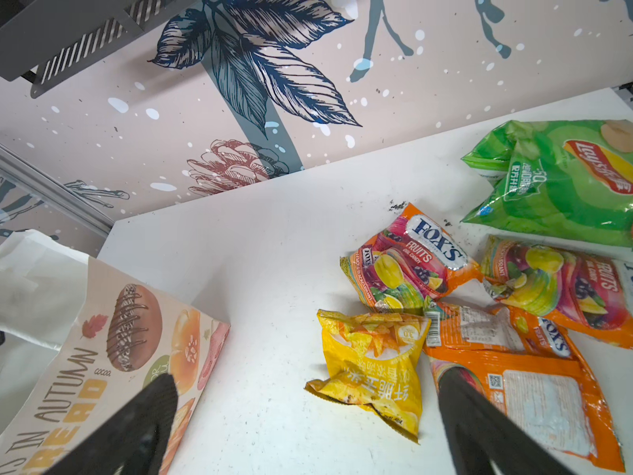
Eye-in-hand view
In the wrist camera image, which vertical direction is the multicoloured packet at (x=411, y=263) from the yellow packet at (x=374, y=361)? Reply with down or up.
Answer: Up
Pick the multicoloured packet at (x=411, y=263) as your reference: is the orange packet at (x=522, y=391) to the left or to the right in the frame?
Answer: Right
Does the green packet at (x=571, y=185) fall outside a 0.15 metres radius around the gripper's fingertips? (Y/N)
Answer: Y
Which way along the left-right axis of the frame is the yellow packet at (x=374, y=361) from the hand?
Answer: Right
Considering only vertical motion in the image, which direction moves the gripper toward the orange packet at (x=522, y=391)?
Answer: Down
